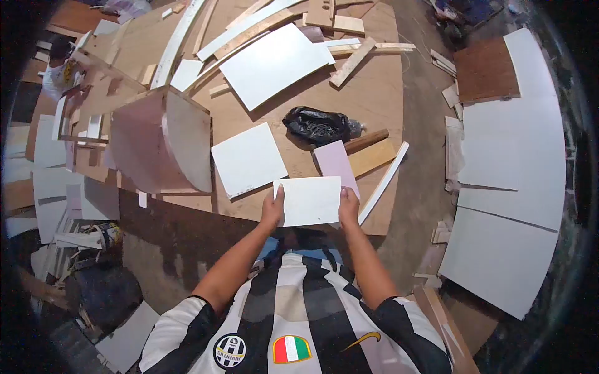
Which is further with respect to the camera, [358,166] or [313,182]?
[358,166]

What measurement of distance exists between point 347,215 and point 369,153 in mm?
267

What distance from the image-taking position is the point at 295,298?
31.1 centimetres

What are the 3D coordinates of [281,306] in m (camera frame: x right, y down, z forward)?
(-0.027, 0.216, 0.275)

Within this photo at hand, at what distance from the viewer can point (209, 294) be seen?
1.098ft

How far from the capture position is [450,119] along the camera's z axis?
4.528 ft

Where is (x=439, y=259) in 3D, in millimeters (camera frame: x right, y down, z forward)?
(1447, 809, 1427)

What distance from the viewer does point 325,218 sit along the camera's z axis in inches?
23.40

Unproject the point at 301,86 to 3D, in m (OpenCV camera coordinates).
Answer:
(0.016, -0.366, 0.685)

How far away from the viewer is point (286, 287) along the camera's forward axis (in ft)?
1.092

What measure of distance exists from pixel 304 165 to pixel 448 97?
1.875 m

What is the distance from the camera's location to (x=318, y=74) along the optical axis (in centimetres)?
67.0

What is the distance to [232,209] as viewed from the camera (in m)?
0.689

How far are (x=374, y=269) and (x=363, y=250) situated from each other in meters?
0.061

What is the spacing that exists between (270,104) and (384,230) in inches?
26.91

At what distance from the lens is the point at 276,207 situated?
0.560m

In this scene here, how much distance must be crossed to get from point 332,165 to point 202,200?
517 millimetres

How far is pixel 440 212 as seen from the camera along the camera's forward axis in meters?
1.437

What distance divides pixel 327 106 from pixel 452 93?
5.983ft
